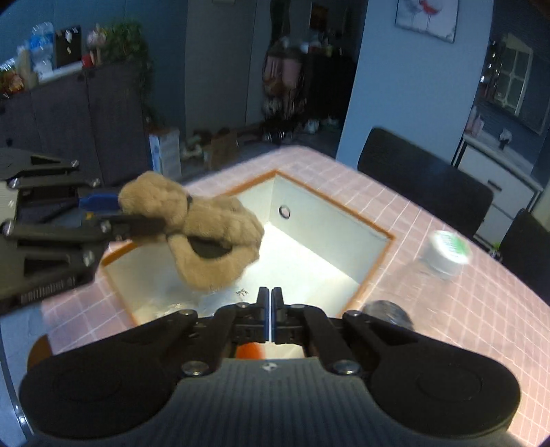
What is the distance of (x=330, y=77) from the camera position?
9.026ft

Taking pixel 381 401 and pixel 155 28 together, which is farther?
pixel 155 28

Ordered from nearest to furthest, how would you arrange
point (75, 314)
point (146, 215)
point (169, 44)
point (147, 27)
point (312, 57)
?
point (146, 215)
point (75, 314)
point (147, 27)
point (169, 44)
point (312, 57)

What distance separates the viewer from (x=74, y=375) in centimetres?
4.2

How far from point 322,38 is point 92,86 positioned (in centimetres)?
278.7

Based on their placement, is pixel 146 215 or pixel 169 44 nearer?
pixel 146 215

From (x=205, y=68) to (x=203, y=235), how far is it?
236.2 centimetres

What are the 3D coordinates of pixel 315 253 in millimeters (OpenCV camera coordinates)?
(74, 38, 453)

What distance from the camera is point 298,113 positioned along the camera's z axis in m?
2.801

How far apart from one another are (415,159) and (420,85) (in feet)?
4.144

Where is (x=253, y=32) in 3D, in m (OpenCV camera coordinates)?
(-0.199, -1.980, 2.002)

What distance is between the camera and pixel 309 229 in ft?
1.440

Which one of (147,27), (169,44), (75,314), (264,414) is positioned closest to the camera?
(264,414)

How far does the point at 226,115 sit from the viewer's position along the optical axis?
2.408 m

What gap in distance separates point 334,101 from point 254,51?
1365mm

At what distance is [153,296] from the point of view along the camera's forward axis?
331 millimetres

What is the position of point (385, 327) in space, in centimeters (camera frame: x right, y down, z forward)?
(3.9, 3.3, 7.9)

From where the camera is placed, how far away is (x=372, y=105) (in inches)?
67.38

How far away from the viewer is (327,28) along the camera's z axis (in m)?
2.540

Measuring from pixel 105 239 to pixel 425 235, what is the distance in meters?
0.611

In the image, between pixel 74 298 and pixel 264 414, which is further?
pixel 74 298

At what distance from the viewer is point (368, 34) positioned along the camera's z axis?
139.7cm

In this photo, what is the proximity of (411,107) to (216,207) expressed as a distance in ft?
6.237
